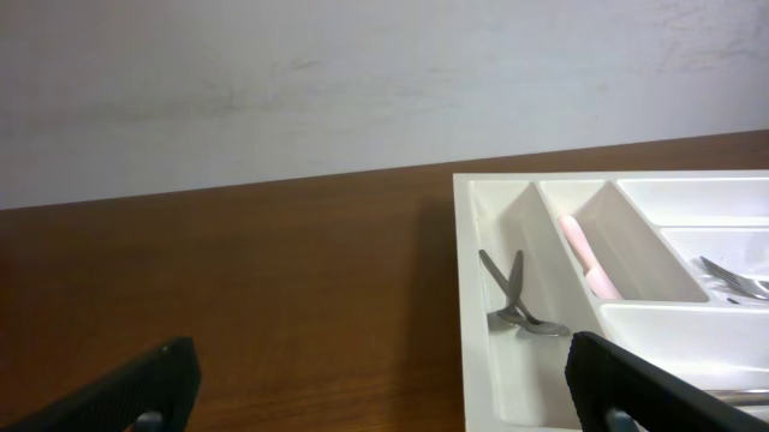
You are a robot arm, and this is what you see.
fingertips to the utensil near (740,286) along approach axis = 8.2 inches
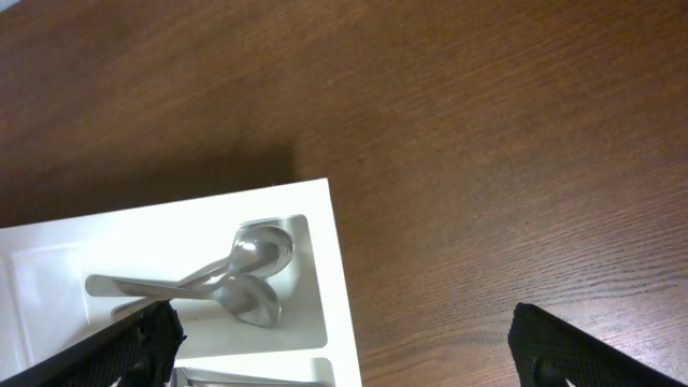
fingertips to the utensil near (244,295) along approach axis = 5.7 inches
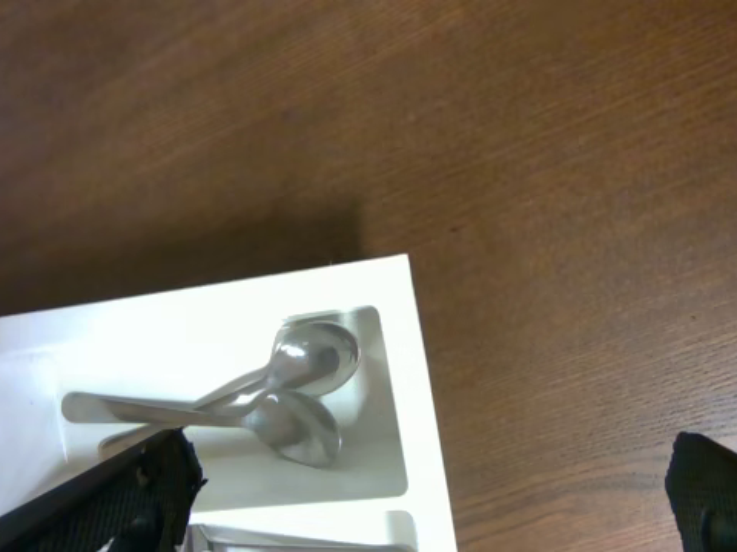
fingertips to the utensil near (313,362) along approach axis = 6.1 inches
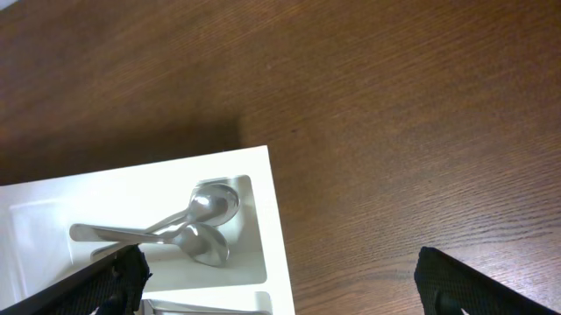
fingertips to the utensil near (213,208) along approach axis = 6.1 inches
